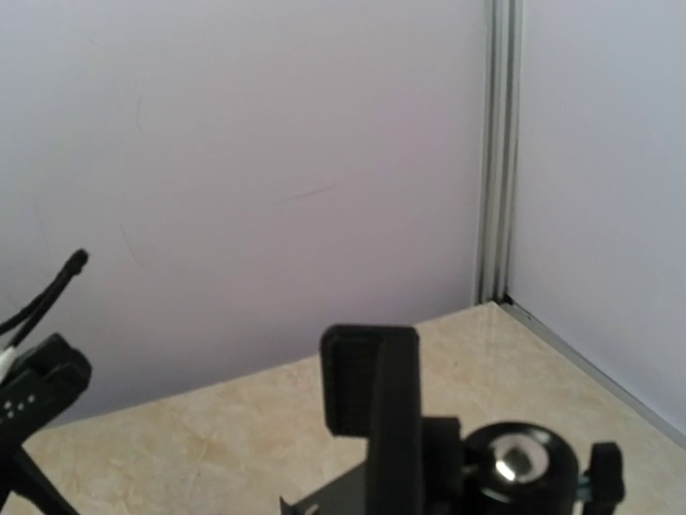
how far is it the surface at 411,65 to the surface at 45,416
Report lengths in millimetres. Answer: ~515 millimetres
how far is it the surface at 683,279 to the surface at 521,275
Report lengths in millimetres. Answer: ~254 millimetres
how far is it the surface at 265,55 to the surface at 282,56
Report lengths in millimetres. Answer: ~18 millimetres
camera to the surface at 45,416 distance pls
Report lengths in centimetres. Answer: ~18.7 centimetres
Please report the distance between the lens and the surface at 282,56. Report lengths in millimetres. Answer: ~522 millimetres
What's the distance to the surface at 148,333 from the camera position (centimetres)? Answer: ~58.6 centimetres
